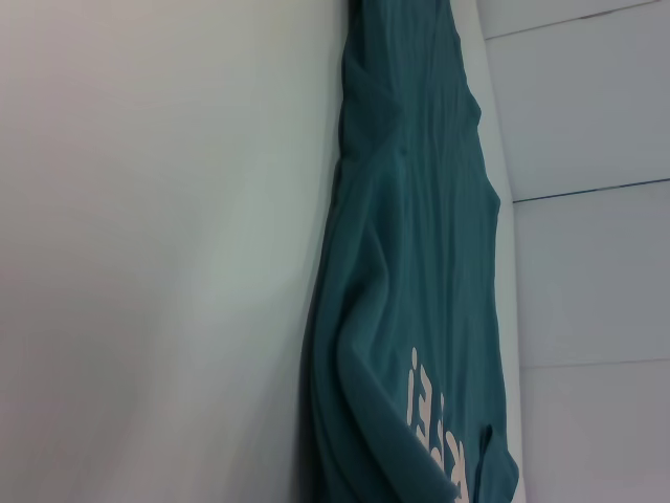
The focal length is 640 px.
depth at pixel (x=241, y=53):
21 centimetres.
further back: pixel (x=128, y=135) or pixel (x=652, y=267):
Pixel (x=652, y=267).
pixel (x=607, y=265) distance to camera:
118 centimetres.
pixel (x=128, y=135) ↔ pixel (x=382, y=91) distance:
18 centimetres.
